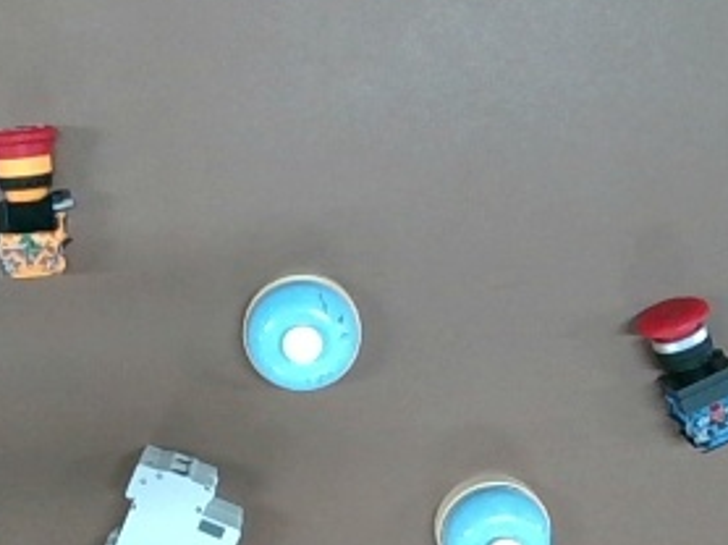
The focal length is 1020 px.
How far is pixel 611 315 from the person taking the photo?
0.57 m

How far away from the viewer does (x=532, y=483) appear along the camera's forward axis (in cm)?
57.9

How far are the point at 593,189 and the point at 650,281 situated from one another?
0.06 meters

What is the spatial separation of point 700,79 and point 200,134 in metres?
0.26

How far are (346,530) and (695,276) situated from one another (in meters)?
0.24

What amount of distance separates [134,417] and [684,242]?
0.32 m

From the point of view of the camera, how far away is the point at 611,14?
544mm

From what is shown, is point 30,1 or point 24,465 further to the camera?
point 24,465

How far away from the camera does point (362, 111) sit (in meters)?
0.54

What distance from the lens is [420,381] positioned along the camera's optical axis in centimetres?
56.6

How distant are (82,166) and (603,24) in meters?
0.28

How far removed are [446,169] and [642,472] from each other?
0.21 metres

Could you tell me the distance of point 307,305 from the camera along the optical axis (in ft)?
1.73

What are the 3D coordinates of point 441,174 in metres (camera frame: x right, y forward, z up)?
(0.040, 0.550, 0.052)

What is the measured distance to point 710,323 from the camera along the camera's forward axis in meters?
0.57

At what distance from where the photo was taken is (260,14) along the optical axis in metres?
0.53

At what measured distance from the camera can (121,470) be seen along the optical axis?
1.842 ft

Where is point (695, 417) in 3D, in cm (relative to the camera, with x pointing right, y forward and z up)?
(17.5, 55.0, -7.8)

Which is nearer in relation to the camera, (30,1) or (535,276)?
(30,1)

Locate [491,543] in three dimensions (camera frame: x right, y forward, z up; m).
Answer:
(0.068, 0.543, -0.146)

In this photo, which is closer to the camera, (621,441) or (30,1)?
(30,1)
